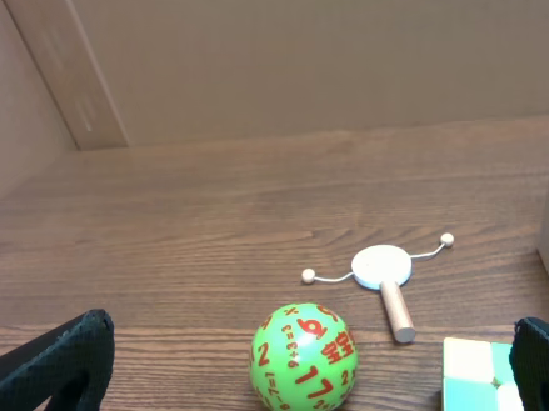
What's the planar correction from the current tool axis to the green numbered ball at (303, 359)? left: 0.6 centimetres, then down: 10.6 centimetres
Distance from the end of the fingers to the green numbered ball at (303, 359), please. 13.5 centimetres
